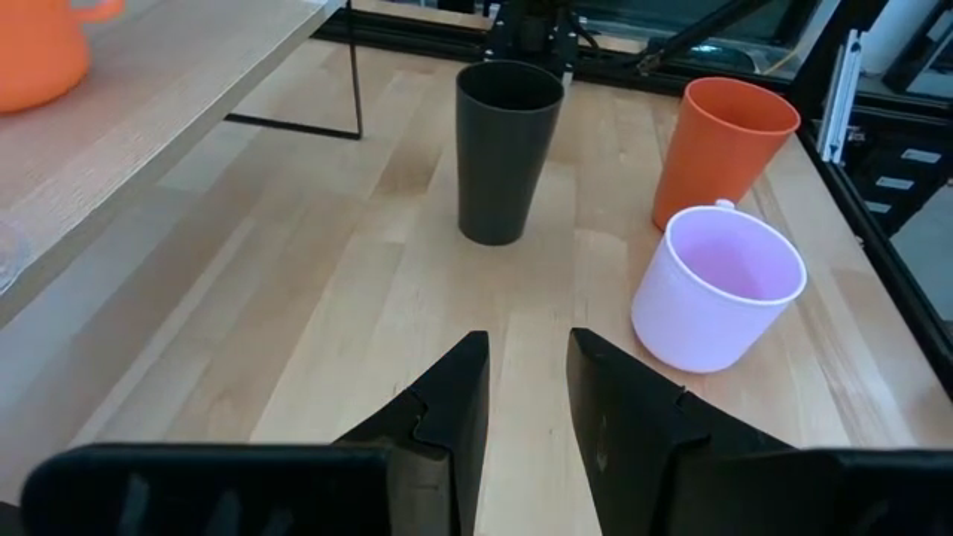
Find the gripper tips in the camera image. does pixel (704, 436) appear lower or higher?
lower
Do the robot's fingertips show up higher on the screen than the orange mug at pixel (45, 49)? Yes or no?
no
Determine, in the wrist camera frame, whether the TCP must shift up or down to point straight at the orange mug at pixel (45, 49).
up
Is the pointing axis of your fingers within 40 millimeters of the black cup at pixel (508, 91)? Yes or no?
no
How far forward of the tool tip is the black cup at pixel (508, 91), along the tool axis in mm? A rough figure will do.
302 millimeters
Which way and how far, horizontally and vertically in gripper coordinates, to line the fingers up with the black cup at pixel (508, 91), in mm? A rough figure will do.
right 10 millimeters / up 61 millimeters
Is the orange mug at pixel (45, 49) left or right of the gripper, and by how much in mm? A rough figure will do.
left 217 millimeters
